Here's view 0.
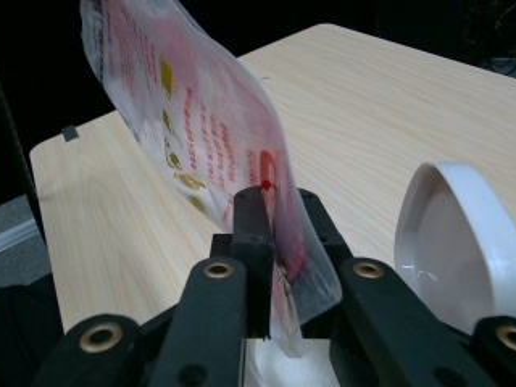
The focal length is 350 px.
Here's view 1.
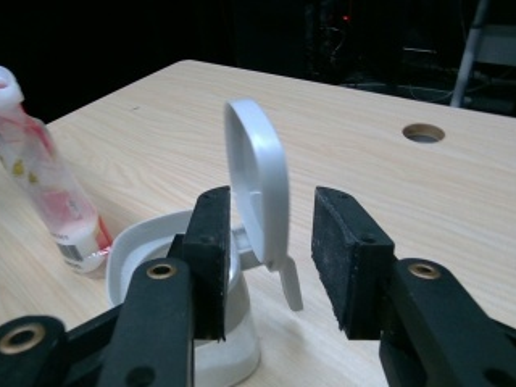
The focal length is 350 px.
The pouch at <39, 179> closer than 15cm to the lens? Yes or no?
No

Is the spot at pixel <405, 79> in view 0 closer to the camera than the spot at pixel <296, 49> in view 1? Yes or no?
Yes

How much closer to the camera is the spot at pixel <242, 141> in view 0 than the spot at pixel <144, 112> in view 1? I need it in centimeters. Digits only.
47.1

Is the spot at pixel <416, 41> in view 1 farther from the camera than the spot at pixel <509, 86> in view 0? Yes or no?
Yes

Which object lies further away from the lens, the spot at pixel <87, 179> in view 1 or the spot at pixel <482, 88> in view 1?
spot at pixel <482, 88> in view 1

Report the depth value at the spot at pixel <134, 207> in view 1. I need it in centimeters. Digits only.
39.4

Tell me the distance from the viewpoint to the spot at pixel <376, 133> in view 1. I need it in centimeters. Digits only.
46.4

